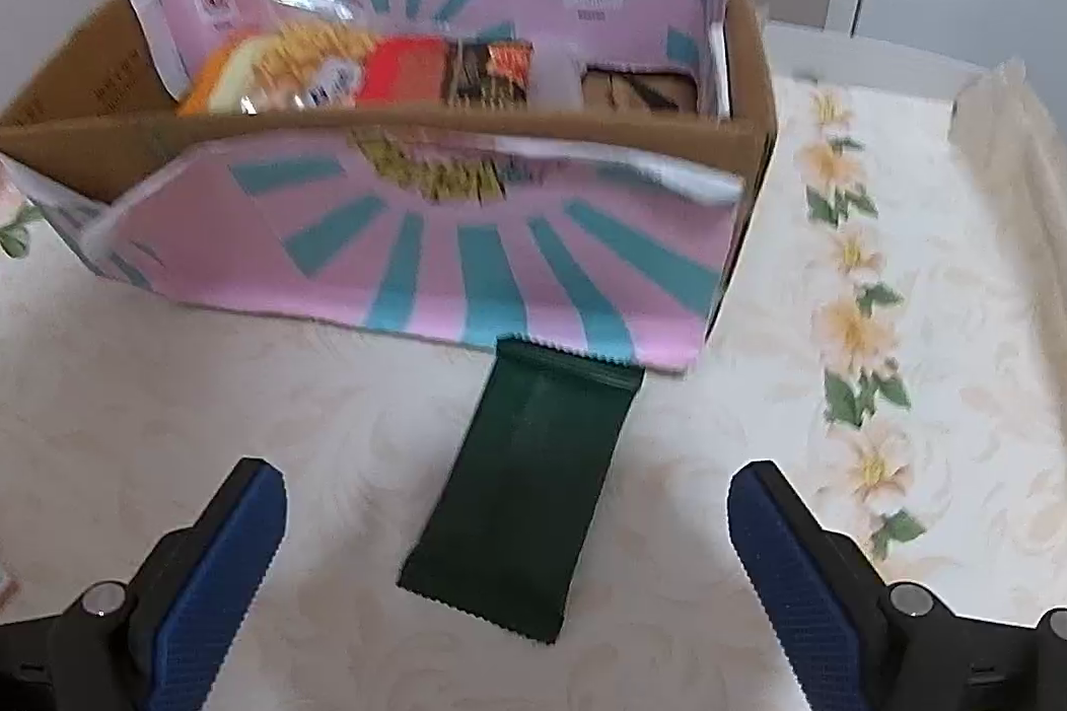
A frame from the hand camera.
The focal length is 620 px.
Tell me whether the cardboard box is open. Yes, the cardboard box is open.
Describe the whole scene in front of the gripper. A dark green sealed packet lies on a pale, flower-patterned covering between two gripper fingers with blue pads. Behind it is an open cardboard box with pink and teal stripes, holding some colourful packaging. A line of peach flowers with green leaves runs along the covering on the right.
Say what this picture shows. It shows a gripper's two fingers on either side of a dark green packet, which lies on a floral covering in front of an open pink and teal cardboard box.
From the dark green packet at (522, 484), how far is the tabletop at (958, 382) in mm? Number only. 177
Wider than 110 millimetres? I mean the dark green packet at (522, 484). no
